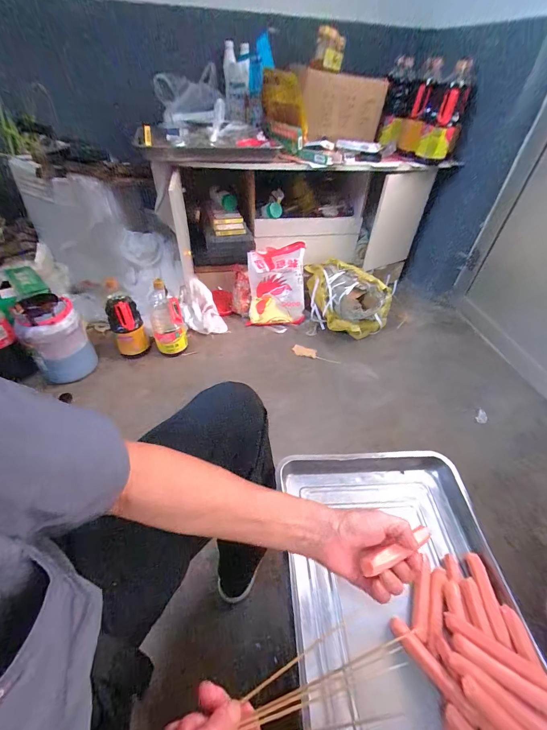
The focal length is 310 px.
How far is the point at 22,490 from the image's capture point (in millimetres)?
204

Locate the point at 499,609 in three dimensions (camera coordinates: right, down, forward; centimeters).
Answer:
(30.9, 33.4, 42.7)

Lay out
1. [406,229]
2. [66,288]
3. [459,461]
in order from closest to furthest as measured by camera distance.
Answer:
[459,461] < [66,288] < [406,229]

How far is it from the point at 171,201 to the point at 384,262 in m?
0.95

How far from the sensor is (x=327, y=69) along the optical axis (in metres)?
1.13

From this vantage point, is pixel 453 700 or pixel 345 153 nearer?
pixel 453 700

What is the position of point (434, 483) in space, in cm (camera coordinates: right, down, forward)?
(29.6, 21.8, 57.7)

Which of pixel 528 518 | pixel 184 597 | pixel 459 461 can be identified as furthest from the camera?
pixel 459 461

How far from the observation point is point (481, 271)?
1337 mm

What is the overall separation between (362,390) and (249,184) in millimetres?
849

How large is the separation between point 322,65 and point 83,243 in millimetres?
1096

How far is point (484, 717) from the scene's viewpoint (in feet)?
1.16

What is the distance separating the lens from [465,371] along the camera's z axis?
111.9cm

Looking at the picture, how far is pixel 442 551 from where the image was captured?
1.694 ft

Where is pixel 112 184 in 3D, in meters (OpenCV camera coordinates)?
(-0.574, -0.643, 1.115)

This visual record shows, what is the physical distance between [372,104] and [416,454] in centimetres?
130.2

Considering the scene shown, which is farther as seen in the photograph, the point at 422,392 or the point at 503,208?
the point at 503,208

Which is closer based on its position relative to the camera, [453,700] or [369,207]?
[453,700]

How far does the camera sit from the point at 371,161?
3.723 ft

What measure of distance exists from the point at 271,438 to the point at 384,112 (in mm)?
1245

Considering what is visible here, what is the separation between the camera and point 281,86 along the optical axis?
1.01 metres

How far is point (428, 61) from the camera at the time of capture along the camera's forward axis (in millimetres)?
1057

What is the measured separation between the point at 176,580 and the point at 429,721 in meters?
0.35
